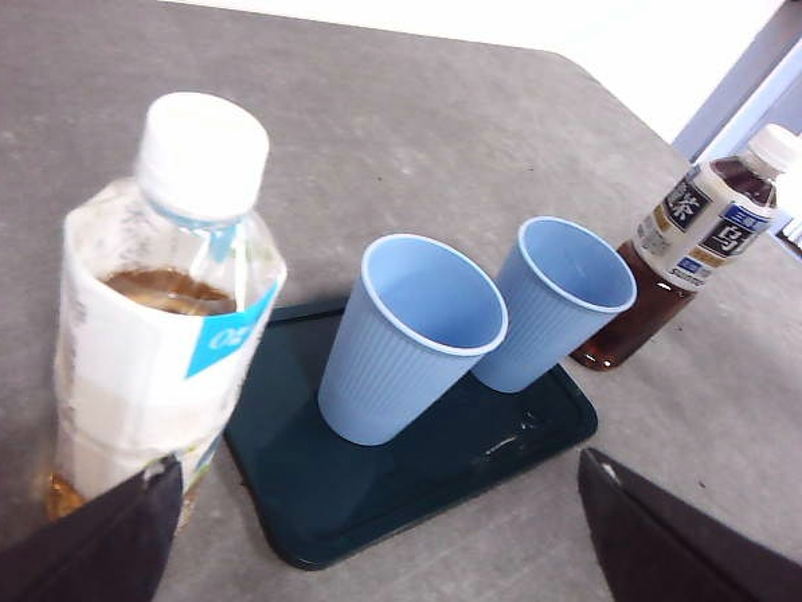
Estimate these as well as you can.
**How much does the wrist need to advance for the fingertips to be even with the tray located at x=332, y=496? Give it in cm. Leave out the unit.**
17.8

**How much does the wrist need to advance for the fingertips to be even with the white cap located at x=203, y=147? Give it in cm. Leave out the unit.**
5.0

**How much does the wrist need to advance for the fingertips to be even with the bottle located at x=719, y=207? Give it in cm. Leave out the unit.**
27.3

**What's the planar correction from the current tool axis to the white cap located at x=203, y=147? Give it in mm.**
45 to the left, 59 up

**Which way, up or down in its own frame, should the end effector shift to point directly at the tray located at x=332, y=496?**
down

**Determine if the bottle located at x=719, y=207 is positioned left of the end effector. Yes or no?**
no

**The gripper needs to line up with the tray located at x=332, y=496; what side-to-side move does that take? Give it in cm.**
2.9 to the left

